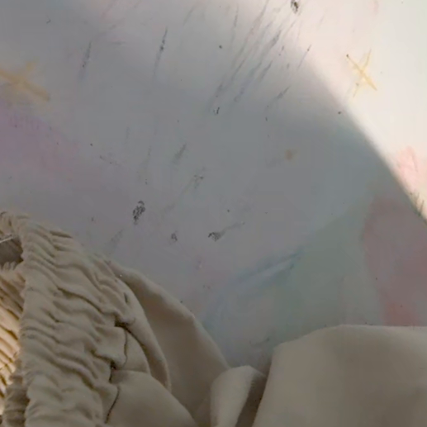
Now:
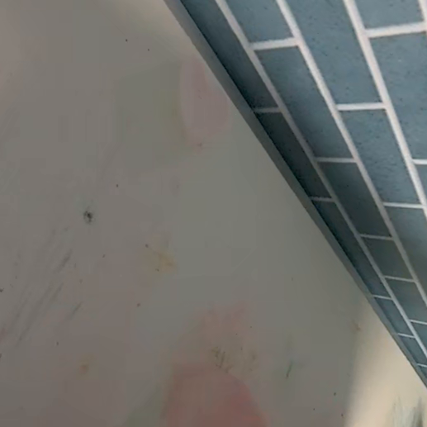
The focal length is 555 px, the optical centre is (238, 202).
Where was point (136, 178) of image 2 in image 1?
out of view
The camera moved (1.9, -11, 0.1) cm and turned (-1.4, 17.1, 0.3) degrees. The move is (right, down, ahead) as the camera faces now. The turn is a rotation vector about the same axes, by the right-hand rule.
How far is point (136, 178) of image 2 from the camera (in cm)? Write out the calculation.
In image 1: out of view, so can't triangulate
Depth by eye ~ 31.7 cm
